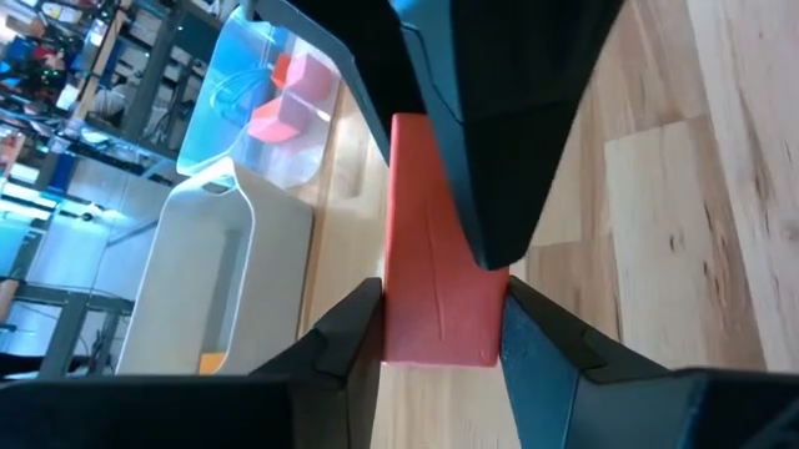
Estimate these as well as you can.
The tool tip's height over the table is 0.108 m.
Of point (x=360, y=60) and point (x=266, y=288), point (x=360, y=60) is higher.
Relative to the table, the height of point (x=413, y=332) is 0.122 m.
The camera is 0.195 m above the table.
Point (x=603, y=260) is 0.000 m above the table.
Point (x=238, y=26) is 0.076 m above the table.
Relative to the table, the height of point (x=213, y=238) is 0.036 m.
